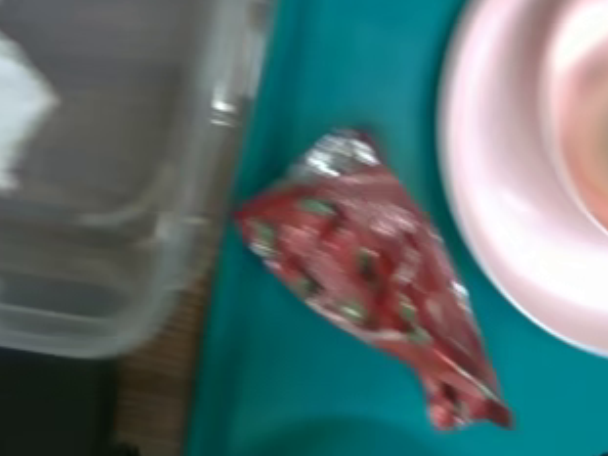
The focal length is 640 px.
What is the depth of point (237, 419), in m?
0.26
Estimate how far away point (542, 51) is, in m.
0.25
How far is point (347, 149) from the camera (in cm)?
23.6
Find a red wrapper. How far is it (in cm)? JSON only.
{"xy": [339, 231], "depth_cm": 23.2}
